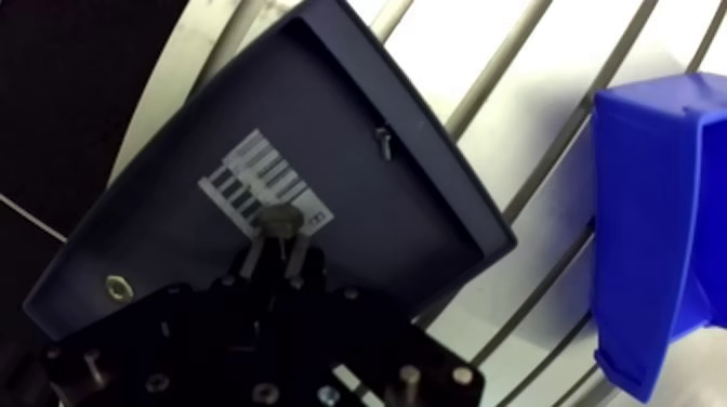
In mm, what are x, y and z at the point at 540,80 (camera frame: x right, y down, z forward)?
(82, -60, 167)

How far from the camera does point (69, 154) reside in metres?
1.095

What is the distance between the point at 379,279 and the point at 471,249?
0.046 m

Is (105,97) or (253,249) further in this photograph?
(105,97)

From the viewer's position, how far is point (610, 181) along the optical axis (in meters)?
0.172

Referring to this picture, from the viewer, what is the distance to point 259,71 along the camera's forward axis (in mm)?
151

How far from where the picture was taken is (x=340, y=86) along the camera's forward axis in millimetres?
156

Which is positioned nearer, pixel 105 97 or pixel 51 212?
pixel 105 97

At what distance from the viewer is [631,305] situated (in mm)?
172

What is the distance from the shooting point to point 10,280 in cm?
123.8

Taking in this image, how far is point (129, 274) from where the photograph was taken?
0.183 metres

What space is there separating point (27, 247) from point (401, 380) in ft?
5.543

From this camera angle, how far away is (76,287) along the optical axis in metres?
0.181

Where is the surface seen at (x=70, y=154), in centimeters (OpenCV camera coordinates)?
(-93.5, -19.6, 109.7)

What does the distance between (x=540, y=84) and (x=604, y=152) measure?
4.5cm

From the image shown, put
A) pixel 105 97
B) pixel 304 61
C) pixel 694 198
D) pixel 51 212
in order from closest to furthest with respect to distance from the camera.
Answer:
pixel 694 198 < pixel 304 61 < pixel 105 97 < pixel 51 212

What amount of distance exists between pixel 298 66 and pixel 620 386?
23.4 cm

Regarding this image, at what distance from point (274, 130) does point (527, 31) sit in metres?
0.119

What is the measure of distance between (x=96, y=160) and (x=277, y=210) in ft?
4.082

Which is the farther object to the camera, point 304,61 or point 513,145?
point 513,145

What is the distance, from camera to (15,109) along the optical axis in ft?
3.317

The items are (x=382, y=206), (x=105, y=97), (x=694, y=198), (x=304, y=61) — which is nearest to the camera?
(x=694, y=198)

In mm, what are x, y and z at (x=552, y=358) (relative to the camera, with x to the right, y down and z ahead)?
(128, 95, 242)
